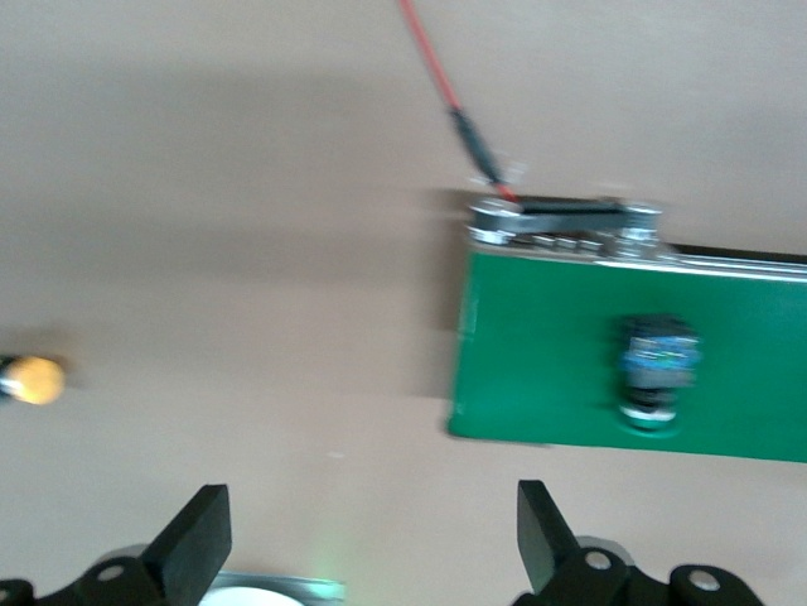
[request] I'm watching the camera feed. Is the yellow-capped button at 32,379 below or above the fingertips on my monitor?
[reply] In the image, the yellow-capped button at 32,379 is above the fingertips.
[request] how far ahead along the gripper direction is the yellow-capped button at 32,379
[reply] 24 centimetres or so.
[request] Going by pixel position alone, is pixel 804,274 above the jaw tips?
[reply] Yes.
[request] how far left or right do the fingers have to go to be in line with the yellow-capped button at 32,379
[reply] 31 centimetres to the left, more or less.
